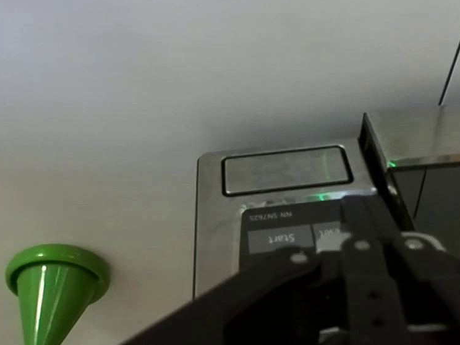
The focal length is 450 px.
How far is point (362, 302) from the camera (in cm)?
9.5
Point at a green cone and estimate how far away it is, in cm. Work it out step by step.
Position in the image: (56, 273)
Edges: (8, 264), (76, 321)
Size in pixels = √((76 − 8)² + (321 − 264)²) = 89 px
Real size ≈ 6.1 cm
Depth = focal length × real size / size in pixels = 450 × 6.1 / 89 = 30.8 cm
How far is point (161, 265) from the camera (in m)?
0.347
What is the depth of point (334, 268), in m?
0.124
